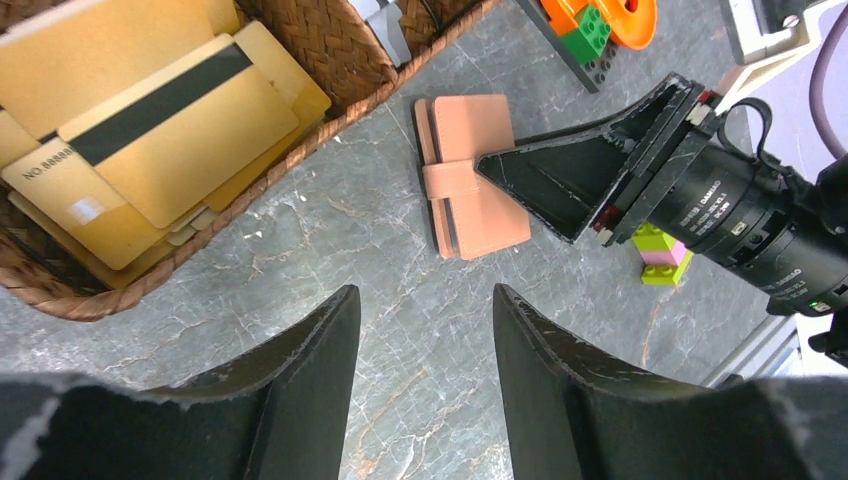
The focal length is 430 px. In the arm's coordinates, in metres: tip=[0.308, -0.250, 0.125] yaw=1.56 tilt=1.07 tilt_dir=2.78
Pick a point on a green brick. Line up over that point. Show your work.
Green brick: pixel (593, 21)
Where the gripper would land: (319, 289)
Offset right in the picture ≈ 0.210 m
Offset up in the picture ≈ 0.212 m
Picture right, in the arm's axes = (cos(yaw), sin(yaw)) = (cos(1.56), sin(1.56)) = (0.011, 1.000)
Picture up, in the arm's axes = (-sin(yaw), cos(yaw)) = (-1.000, 0.011)
Move = offset right · picture right + offset up · picture up = 0.210 · (0.011, 1.000) + 0.212 · (-1.000, 0.011) = (-0.210, 0.212) m
Goal = tip + move = (0.308, -0.250) + (-0.210, 0.212) = (0.098, -0.038) m
Length of the move = √((-0.210)² + 0.212²) = 0.298 m
Lined up already (within 0.02 m)? 0.298 ≥ 0.02, so no
